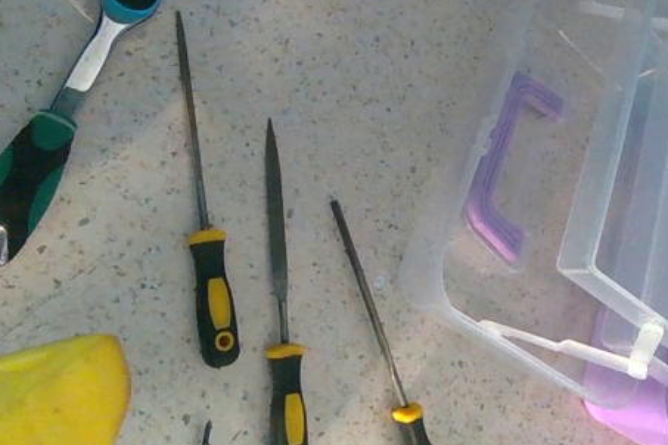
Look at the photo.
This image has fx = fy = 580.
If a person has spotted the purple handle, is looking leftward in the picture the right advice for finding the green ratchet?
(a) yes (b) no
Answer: a
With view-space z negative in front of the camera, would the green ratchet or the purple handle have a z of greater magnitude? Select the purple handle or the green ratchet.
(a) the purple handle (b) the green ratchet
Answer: a
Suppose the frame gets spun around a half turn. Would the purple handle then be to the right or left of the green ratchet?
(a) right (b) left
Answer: b
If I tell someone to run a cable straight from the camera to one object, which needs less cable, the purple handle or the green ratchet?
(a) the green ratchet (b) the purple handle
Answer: a
